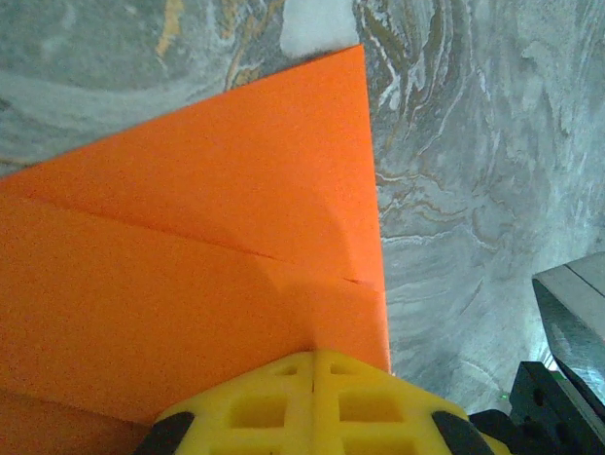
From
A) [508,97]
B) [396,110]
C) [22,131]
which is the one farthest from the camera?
[508,97]

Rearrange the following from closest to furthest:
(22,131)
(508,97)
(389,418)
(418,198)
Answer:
(22,131)
(389,418)
(418,198)
(508,97)

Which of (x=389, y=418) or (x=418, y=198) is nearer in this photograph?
(x=389, y=418)

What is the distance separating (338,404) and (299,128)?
0.163 ft

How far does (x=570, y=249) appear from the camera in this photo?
364mm

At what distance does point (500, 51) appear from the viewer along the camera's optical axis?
12.6cm

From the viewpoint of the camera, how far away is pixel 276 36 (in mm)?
62

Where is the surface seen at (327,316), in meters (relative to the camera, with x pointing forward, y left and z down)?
(0.089, -0.006, 0.021)

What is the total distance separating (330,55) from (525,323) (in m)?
0.303

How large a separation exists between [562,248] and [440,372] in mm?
232

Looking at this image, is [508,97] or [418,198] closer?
[418,198]

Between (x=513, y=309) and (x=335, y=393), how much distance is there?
0.224 meters

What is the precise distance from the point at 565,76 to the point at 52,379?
0.778 ft

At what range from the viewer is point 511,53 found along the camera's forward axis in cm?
13.3

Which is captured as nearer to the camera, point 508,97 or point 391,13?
point 391,13

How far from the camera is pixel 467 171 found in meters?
0.133

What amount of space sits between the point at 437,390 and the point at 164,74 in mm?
178

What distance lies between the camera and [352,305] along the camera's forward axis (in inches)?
3.75

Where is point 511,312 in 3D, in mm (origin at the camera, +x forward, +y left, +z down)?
(246, -136, 55)

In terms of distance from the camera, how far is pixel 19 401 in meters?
0.051

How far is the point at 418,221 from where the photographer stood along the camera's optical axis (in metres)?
0.116

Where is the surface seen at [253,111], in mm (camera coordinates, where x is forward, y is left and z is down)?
(62, 8, -19)

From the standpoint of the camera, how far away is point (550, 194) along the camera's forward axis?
9.28 inches
